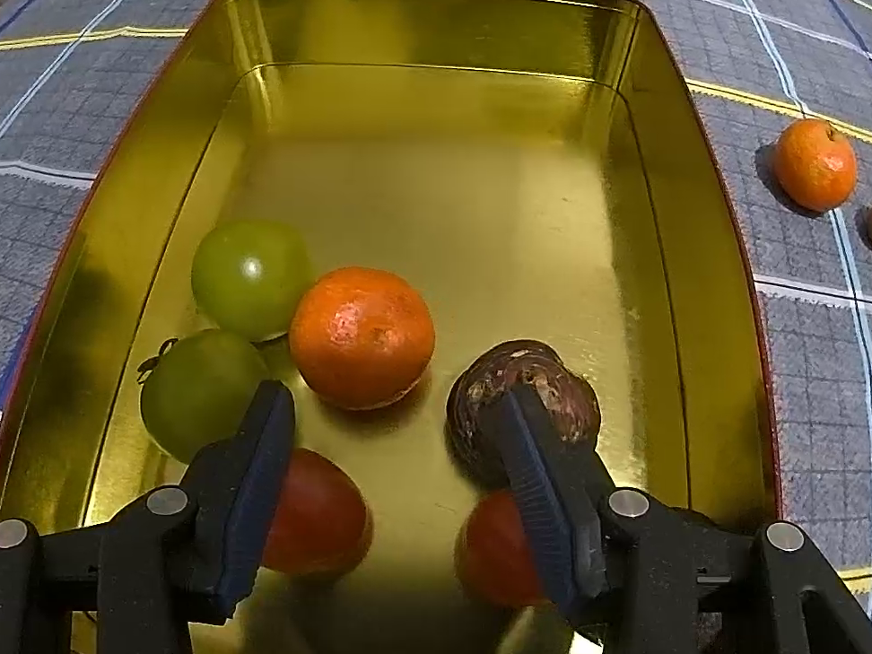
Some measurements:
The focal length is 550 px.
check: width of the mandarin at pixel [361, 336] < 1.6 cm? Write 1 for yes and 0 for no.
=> 0
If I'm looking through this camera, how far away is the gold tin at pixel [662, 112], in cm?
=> Depth: 17.6 cm.
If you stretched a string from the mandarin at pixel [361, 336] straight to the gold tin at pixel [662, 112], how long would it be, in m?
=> It comes to 0.132 m.
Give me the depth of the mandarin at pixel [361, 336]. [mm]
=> Around 135 mm.
